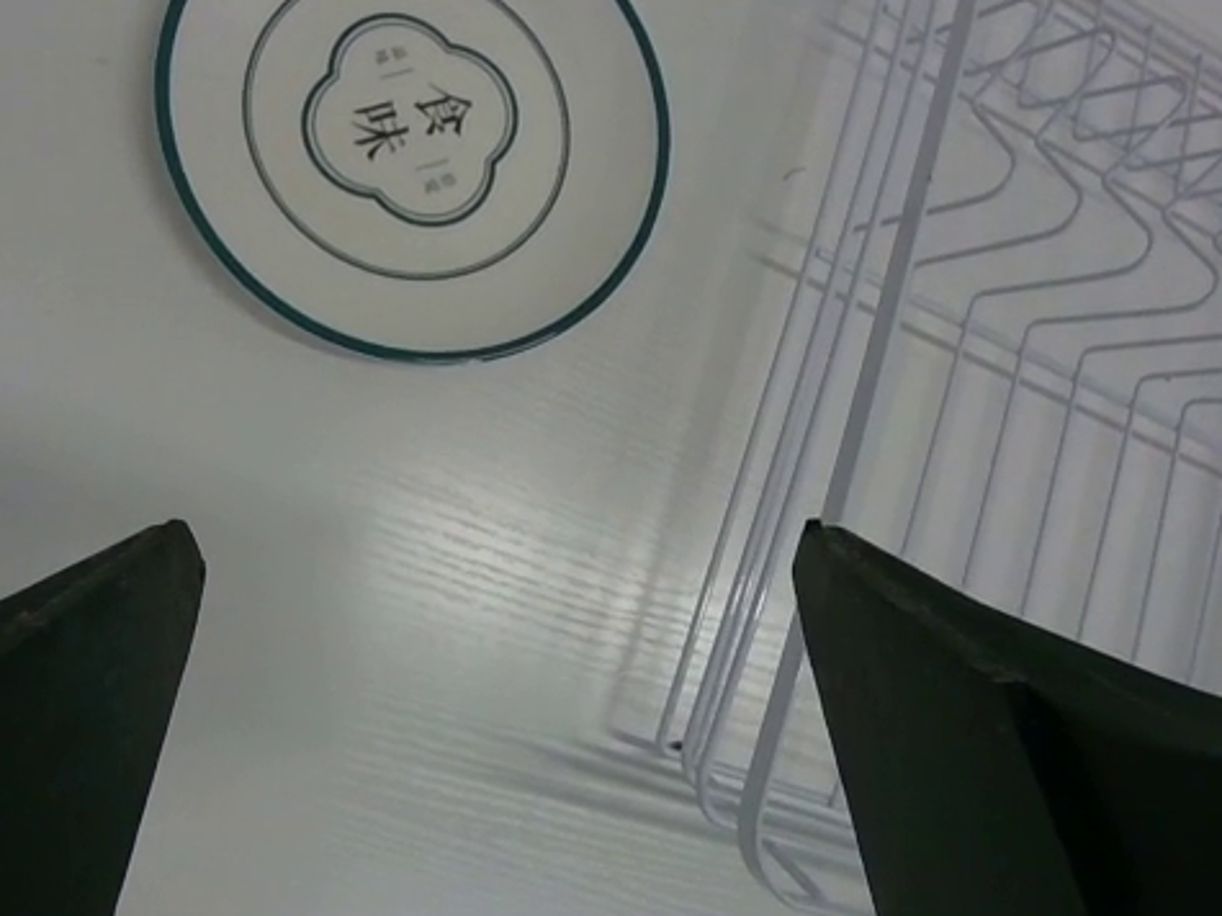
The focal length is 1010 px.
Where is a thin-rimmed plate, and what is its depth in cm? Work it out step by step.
Location: (415, 122)
Endpoints: (158, 111), (665, 111)
Size in the image = 665 - 158 = 507 px
Physical size ~ 18.4 cm
Distance from the camera = focal length * physical size / size in the image = 1010 * 18.4 / 507 = 36.7 cm
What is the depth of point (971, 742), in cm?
9.0
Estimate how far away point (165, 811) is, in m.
0.318
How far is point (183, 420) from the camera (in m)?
0.330
